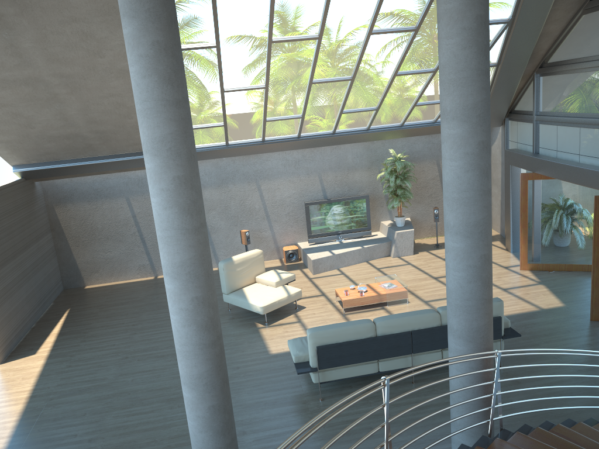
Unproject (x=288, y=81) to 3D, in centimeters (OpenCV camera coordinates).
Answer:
(-20, -245, 887)

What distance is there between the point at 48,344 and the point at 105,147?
384 cm

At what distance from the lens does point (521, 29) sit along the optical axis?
27.4 ft

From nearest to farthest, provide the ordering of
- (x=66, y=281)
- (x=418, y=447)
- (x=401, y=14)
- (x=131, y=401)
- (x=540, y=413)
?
1. (x=418, y=447)
2. (x=540, y=413)
3. (x=131, y=401)
4. (x=401, y=14)
5. (x=66, y=281)

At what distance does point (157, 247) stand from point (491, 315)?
9352 mm

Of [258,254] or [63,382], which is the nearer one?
[63,382]

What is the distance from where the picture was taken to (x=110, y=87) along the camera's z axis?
27.1 ft

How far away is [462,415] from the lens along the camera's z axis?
4.02 meters

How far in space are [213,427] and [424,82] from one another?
7612 millimetres

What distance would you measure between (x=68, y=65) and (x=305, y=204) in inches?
242

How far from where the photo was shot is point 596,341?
24.3 ft

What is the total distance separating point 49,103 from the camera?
8410 mm

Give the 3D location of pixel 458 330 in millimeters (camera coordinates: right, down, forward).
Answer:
(1356, 902, 4429)

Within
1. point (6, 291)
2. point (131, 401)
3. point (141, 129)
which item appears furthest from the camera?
point (6, 291)

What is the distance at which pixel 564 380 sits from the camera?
654cm

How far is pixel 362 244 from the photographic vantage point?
12.1 meters

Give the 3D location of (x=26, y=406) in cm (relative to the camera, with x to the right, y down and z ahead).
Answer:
(-379, 252, 720)

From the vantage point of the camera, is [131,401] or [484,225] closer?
[484,225]

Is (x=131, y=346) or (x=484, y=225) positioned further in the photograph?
(x=131, y=346)

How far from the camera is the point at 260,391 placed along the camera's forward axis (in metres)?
6.98

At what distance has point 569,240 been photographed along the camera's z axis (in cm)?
1003

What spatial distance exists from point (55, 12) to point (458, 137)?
5.32 m

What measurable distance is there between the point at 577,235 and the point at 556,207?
68 centimetres
